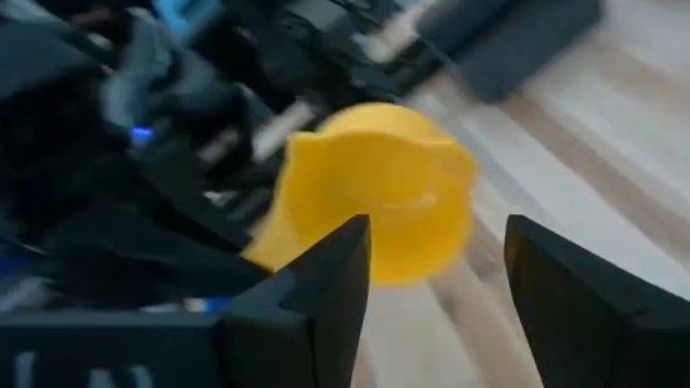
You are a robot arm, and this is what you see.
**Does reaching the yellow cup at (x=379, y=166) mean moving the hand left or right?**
Left

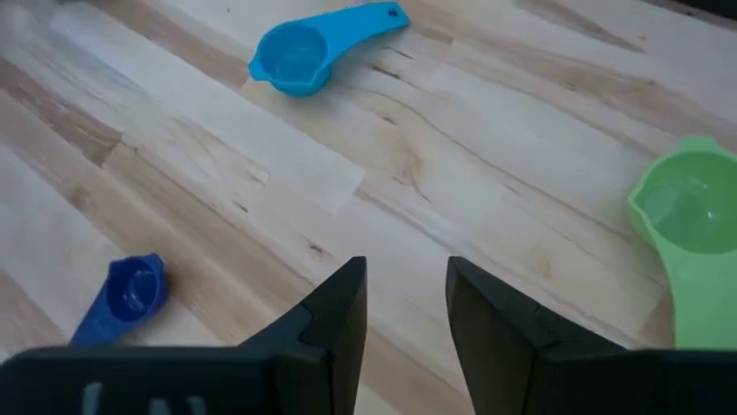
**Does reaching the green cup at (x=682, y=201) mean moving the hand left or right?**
Right

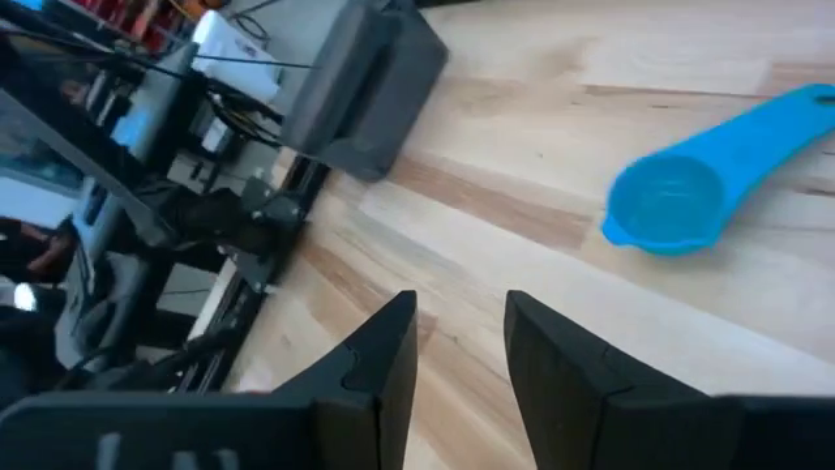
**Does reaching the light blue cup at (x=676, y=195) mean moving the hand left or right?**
Right

